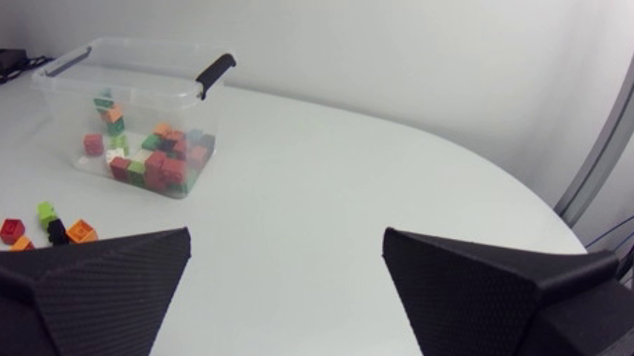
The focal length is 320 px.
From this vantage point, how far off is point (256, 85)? approx. 736mm
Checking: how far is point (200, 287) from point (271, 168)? approx. 242mm
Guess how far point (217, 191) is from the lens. approx. 456mm
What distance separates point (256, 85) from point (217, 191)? approx. 372mm
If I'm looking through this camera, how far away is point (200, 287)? approx. 332mm
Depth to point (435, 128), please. approx. 739mm
